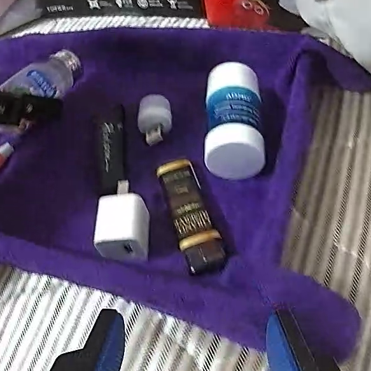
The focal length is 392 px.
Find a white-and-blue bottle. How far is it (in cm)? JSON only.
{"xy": [234, 121], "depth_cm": 22.2}
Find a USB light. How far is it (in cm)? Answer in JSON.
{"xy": [153, 115], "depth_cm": 25.6}
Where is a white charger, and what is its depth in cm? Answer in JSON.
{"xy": [123, 226], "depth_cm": 20.6}
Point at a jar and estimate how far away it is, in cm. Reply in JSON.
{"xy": [42, 77], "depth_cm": 26.7}
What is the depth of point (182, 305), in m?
0.180
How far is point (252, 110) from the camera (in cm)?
23.1
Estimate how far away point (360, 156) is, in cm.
24.5
